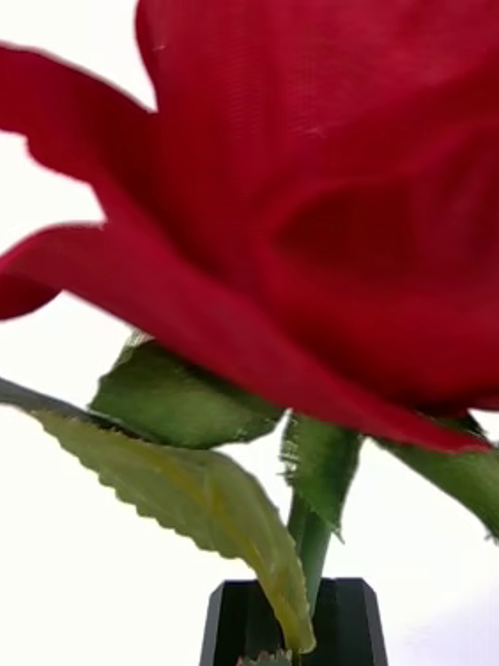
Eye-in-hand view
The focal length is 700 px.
Input: Measure the straight-line distance from the spot at pixel column 2, row 656 to the spot at pixel column 381, row 472. Measure in inches. A rough figure will do. Answer in a sentence.
Output: The spot at pixel column 2, row 656 and the spot at pixel column 381, row 472 are 5 inches apart.
Input: What is the distance between the camera and the spot at pixel column 61, row 38, in inches? A rough figure will do. Answer in a sentence.
Output: From the lens, the spot at pixel column 61, row 38 is about 8 inches away.
Input: Please determine how far apart the spot at pixel column 492, row 569 and the spot at pixel column 381, row 496 are. Measure in inches. A rough figure will do. Answer in a sentence.
Output: The distance of the spot at pixel column 492, row 569 from the spot at pixel column 381, row 496 is about 2 inches.
Input: What's the distance to the spot at pixel column 492, row 569 from the camera position, in inches? A rough figure will do. Answer in a sentence.
Output: In camera coordinates, the spot at pixel column 492, row 569 has a depth of 9 inches.
Input: Guess how far the spot at pixel column 381, row 496 is from the lens. Measure in inches. A rough figure will do. Answer in a sentence.
Output: As far as I can tell, the spot at pixel column 381, row 496 is 9 inches from the camera.
Input: Compute the norm of the vector from the spot at pixel column 11, row 236 to the spot at pixel column 361, row 491. Measure in inches. A rough figure will do. Answer in a sentence.
Output: The 3D distance between the spot at pixel column 11, row 236 and the spot at pixel column 361, row 491 comes to 6 inches.
Input: distance camera the spot at pixel column 361, row 491
Measure in inches. A rough figure will do. Answer in a sentence.
Output: The distance from the camera to the spot at pixel column 361, row 491 comes out to 9 inches.
